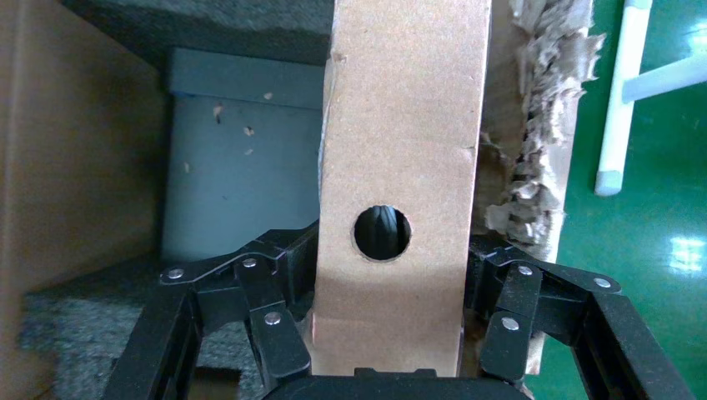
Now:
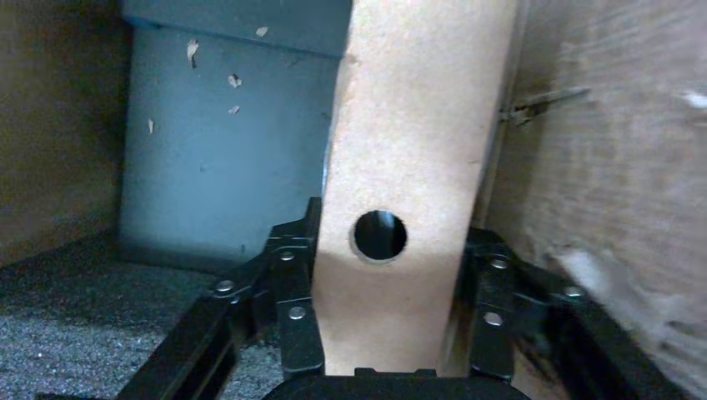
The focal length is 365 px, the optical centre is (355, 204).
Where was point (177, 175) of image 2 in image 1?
[206, 205]
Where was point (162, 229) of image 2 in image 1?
[194, 248]
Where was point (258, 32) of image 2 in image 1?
[265, 97]
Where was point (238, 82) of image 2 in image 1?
[251, 132]
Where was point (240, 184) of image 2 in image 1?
[255, 210]
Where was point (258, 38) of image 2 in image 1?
[265, 101]
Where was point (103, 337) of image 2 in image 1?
hidden
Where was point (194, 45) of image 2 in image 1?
[218, 107]
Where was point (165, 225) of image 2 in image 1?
[196, 245]
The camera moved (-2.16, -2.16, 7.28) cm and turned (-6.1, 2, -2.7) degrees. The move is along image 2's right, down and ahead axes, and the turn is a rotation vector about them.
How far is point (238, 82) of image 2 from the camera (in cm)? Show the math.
Same point in image 1: (251, 132)
Lens distortion: small
Without the rotation = (251, 132) rotated by (6.1, -2, 2.7) degrees = (239, 84)
Shift in y = 84 - 82 = 2 px, too small to triangulate
Estimated depth: about 26.8 cm
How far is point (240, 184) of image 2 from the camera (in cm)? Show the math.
Same point in image 1: (255, 210)
Lens distortion: small
Without the rotation = (255, 210) rotated by (6.1, -2, 2.7) degrees = (241, 166)
Shift in y = 166 - 184 = -18 px
Pixels from centre = 166 - 204 = -38 px
Depth = (focal length * move down - pixels from centre * move ahead) / shift = (365 * (-2.16) - (-38) * 7.28) / (-18) = (-788.4 - (-276.64)) / (-18) = -511.76 / (-18) = 28.4 cm
